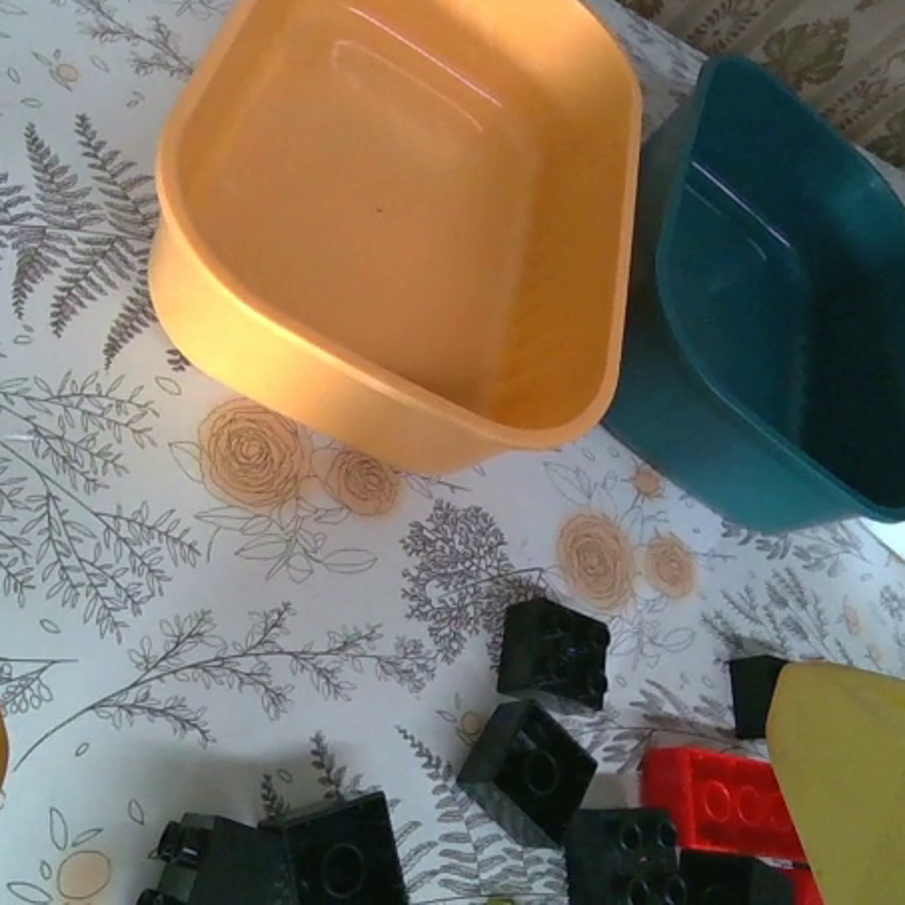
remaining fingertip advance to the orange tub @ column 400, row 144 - 30.0 centimetres.
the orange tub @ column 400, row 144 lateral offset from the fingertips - 1.1 centimetres right.
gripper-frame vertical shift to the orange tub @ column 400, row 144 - 3.3 centimetres up.
